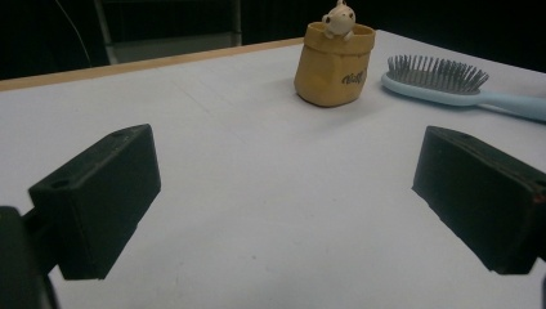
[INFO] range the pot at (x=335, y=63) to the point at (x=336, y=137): 0.079 m
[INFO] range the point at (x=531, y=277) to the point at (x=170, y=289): 0.200 m
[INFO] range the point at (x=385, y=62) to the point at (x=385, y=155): 0.284 m
